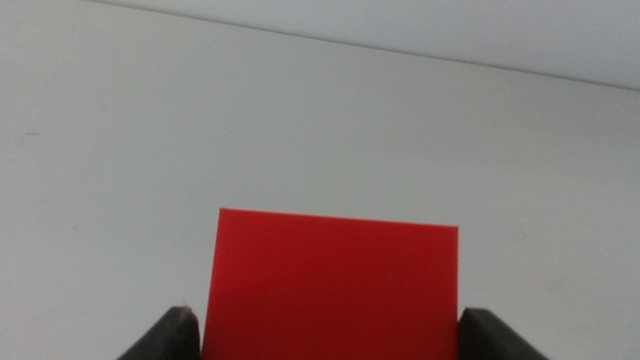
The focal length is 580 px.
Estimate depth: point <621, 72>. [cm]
About 48.4 centimetres.

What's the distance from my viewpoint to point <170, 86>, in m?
About 0.401 metres.

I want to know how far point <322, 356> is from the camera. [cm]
About 10.8 centimetres.

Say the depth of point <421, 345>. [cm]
About 11.0 centimetres.

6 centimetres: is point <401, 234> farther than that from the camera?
Yep.

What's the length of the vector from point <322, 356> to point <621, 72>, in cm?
About 46.2 centimetres.

